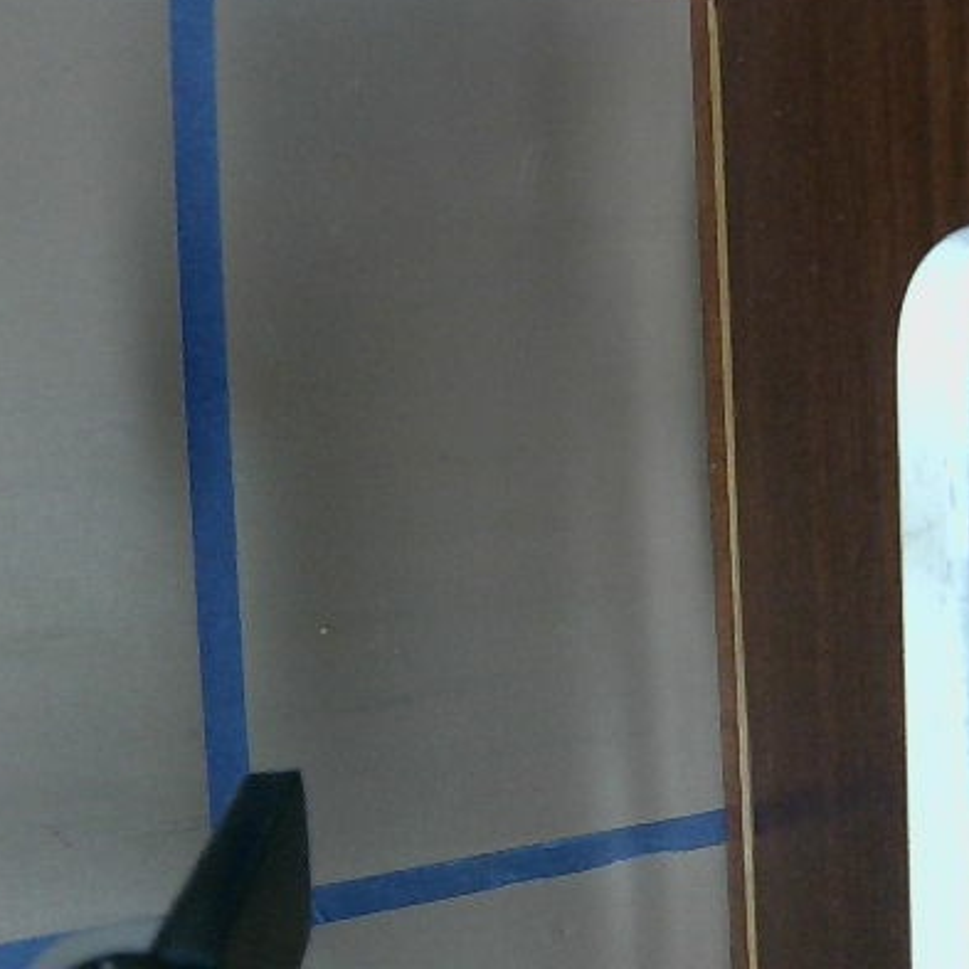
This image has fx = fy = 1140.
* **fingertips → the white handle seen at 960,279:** 85 mm
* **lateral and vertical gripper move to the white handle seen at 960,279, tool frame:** right: 45 mm, up: 71 mm
